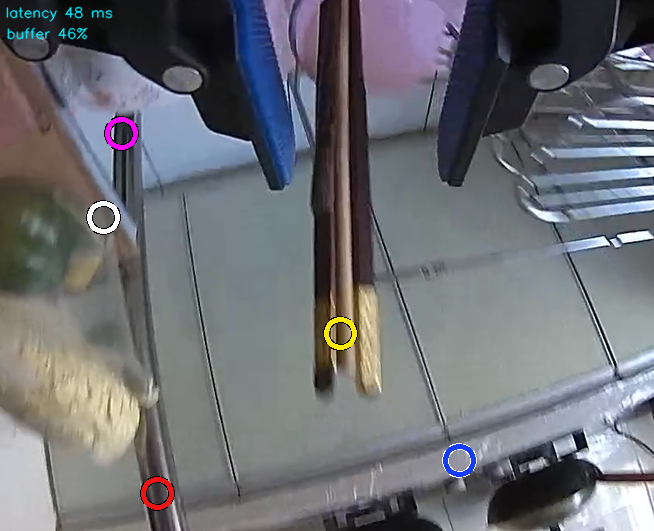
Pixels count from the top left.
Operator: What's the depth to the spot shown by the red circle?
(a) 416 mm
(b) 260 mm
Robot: (a) 416 mm
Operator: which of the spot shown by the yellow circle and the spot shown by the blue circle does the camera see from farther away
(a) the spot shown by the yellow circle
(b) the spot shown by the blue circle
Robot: (b) the spot shown by the blue circle
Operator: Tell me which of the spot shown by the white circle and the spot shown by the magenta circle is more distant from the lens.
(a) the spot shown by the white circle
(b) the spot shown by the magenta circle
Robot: (b) the spot shown by the magenta circle
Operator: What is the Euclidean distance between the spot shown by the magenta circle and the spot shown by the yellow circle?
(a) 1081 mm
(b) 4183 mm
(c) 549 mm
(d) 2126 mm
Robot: (c) 549 mm
